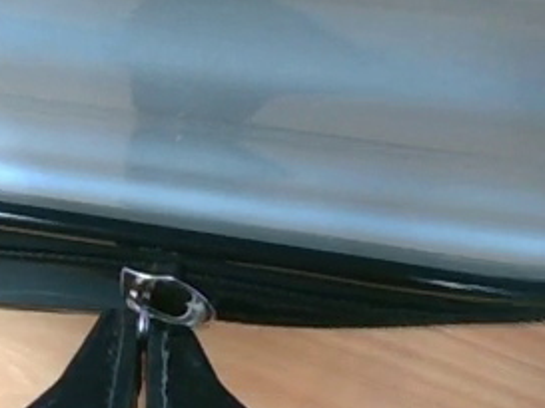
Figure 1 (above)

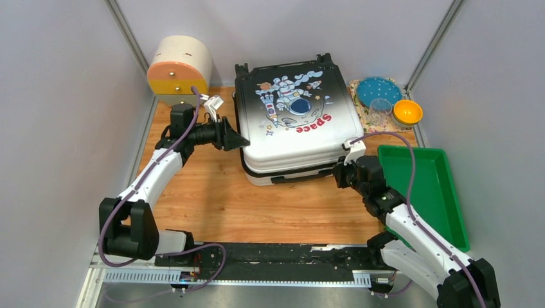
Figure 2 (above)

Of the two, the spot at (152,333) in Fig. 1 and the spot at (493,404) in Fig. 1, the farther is the spot at (493,404) in Fig. 1.
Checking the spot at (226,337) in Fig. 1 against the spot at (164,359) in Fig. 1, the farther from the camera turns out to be the spot at (226,337) in Fig. 1.
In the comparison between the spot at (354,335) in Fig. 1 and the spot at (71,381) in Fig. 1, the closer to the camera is the spot at (71,381) in Fig. 1.
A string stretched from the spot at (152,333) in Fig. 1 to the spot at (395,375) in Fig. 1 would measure 14 centimetres.
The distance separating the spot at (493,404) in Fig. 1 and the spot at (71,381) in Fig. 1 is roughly 17 centimetres.
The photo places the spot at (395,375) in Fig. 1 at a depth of 25 centimetres.
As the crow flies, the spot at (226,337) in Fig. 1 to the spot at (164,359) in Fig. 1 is 14 centimetres.
